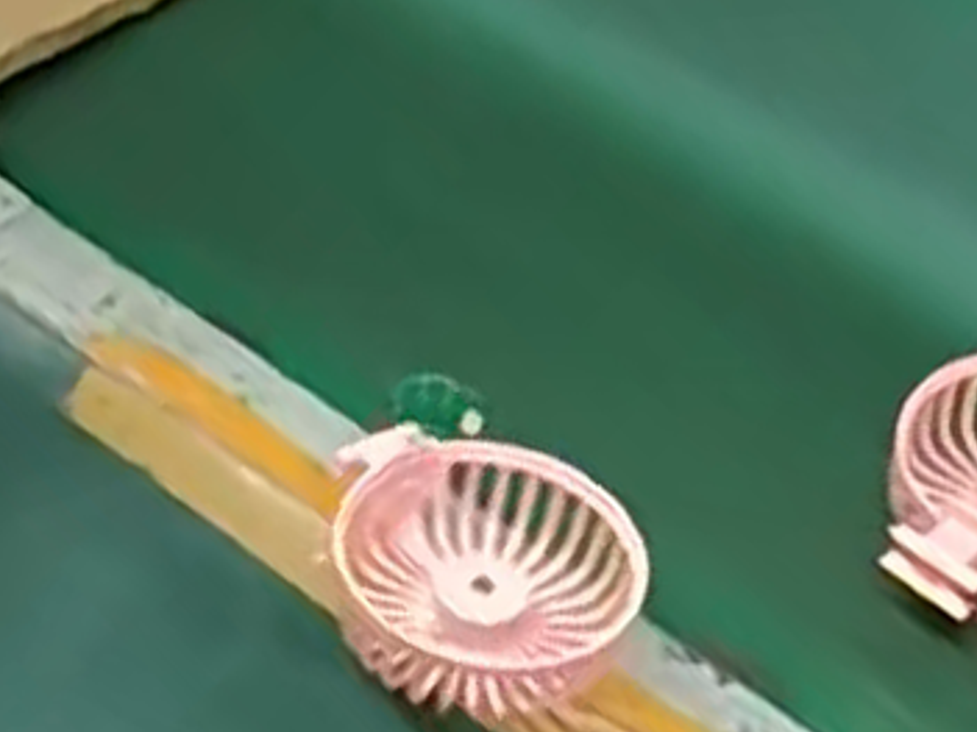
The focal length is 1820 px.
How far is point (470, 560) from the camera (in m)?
0.528
